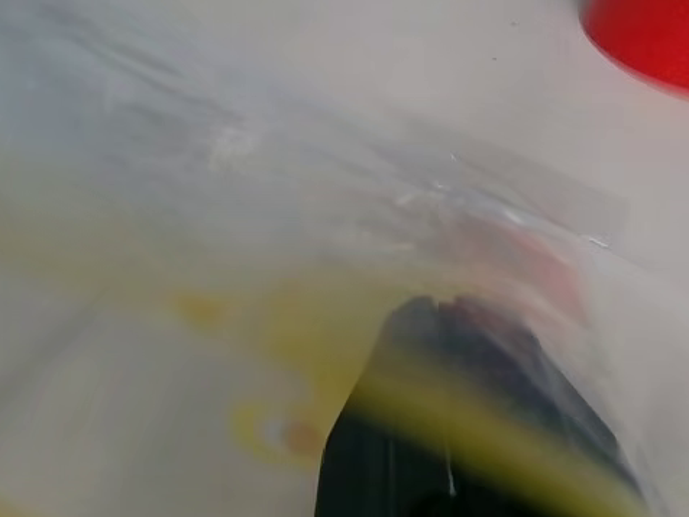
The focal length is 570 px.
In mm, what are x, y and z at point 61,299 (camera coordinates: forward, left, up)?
(160, 76, -11)

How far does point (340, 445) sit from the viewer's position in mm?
64

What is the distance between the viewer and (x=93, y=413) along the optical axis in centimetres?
13.9

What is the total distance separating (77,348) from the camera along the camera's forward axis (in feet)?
0.493

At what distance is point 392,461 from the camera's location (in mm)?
61

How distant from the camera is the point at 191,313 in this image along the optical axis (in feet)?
0.521

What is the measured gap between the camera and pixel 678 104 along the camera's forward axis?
10.35 inches

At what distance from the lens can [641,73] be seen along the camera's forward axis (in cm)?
27.8

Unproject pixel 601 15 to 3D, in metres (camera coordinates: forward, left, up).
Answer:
(0.294, -0.137, 0.130)

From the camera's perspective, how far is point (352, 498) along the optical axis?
58mm

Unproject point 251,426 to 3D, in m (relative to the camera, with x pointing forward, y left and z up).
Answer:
(0.139, 0.022, -0.040)

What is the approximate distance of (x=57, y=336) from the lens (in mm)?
152
